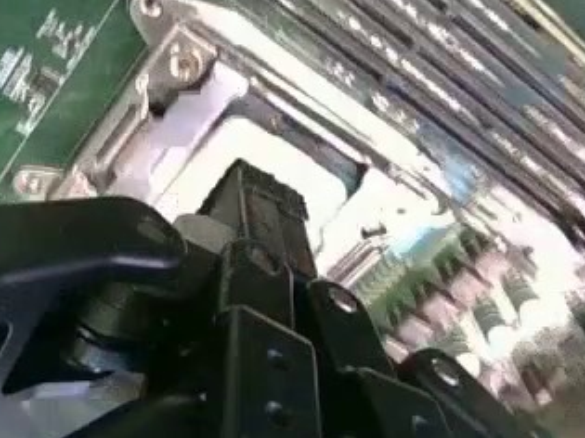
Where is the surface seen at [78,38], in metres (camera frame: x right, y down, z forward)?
(-0.050, -0.042, 0.168)

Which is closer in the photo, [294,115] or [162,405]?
[162,405]

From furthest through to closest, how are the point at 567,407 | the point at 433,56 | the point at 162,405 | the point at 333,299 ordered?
the point at 567,407, the point at 433,56, the point at 333,299, the point at 162,405

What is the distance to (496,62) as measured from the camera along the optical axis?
0.18 metres

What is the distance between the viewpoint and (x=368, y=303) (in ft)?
0.74

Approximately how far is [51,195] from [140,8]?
56 mm

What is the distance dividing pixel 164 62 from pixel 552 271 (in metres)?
0.13

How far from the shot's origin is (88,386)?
109 mm

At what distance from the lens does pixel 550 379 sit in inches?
9.90

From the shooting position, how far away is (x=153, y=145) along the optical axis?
0.587 feet

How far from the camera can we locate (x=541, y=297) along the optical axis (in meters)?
0.23

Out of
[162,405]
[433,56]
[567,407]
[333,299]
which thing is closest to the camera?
[162,405]

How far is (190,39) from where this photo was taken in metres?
0.17

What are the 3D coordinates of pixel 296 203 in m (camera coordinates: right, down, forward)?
(0.000, -0.003, 0.161)

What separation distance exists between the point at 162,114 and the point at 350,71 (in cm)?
4.6

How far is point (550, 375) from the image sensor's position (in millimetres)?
251

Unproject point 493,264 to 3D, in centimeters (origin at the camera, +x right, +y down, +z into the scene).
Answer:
(5.6, 1.3, 21.7)

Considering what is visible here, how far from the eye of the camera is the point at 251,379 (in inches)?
3.45

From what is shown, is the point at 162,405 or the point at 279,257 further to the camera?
the point at 279,257

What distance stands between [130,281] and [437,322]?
0.461ft

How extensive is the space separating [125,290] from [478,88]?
0.375ft

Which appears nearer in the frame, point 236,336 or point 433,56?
point 236,336
